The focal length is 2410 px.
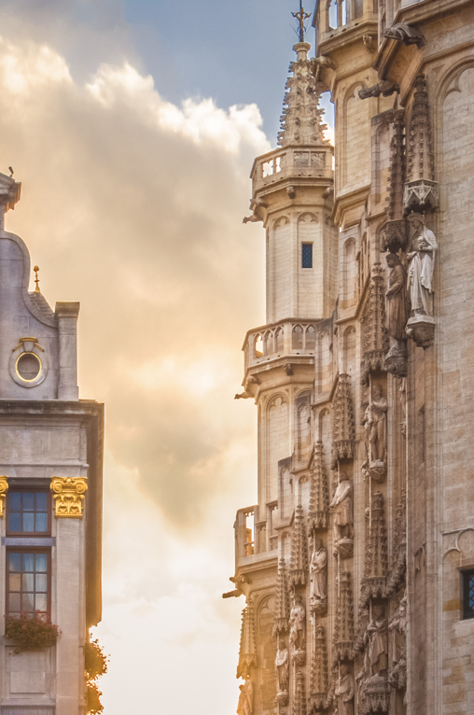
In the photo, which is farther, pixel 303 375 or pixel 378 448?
pixel 303 375

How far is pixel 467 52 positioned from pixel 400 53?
6.87 ft

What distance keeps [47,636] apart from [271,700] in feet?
113

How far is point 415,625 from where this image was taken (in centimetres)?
4242

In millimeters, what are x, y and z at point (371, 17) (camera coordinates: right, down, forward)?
(3325, -8389, 59755)

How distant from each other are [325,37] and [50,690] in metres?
22.6

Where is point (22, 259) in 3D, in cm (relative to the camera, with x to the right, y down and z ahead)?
(-428, -197, 4816)

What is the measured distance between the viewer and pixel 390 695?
47.7 metres

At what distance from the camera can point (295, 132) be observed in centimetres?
8003

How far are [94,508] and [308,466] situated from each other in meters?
16.6

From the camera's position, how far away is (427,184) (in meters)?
42.2

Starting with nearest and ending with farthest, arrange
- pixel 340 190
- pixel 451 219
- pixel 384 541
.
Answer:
pixel 451 219
pixel 384 541
pixel 340 190

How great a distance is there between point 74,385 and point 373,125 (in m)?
12.3

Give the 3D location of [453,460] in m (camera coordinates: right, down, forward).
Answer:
(3.72, 1.77, 41.34)

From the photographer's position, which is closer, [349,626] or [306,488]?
[349,626]

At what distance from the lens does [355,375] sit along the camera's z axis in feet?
195

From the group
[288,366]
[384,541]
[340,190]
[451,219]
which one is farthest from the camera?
[288,366]

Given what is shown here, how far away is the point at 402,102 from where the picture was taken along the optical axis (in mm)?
45416

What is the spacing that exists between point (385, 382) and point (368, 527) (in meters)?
3.13

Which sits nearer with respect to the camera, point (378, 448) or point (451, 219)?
point (451, 219)

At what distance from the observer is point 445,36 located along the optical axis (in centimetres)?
4307

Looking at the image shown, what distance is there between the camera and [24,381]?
4732 cm

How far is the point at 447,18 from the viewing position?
4301 cm
